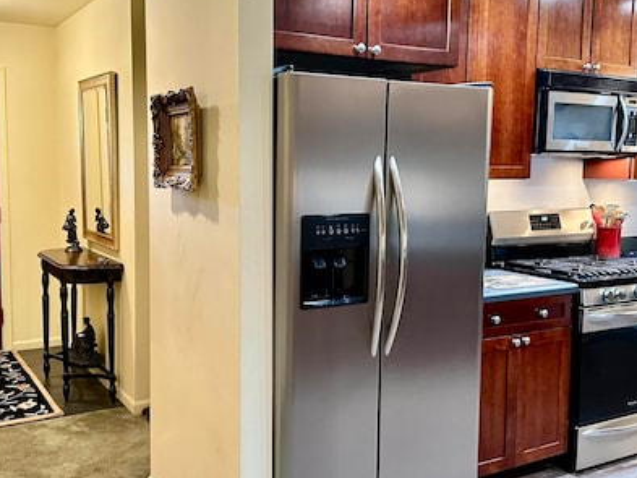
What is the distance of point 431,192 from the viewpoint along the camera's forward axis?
2.65m

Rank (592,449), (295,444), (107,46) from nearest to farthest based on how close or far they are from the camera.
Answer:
(295,444)
(592,449)
(107,46)

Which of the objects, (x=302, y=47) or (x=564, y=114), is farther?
(x=564, y=114)

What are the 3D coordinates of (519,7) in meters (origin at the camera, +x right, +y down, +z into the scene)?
(0.99, -1.15, 3.50)

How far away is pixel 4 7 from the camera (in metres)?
4.61

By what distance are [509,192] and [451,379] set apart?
4.96ft

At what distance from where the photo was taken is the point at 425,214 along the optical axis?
265 cm

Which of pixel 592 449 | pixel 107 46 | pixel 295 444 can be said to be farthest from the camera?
pixel 107 46

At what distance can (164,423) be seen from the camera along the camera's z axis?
2.99 meters

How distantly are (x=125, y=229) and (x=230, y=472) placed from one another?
205cm

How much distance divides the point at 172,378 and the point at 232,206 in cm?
93

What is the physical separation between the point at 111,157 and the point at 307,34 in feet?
7.00

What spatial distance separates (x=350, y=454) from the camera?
2.55m

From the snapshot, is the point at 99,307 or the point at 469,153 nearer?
the point at 469,153

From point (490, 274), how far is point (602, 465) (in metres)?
1.08

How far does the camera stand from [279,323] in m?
2.39

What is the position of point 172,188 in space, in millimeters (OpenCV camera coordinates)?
(-578, -199, 2771)

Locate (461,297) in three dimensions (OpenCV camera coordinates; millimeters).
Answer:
(557, 227, 2782)

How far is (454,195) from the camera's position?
2.71 metres

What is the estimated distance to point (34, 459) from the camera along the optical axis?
11.4 feet

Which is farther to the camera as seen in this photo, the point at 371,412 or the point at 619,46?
the point at 619,46

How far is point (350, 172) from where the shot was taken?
7.97 ft

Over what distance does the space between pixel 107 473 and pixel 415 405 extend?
1582 mm
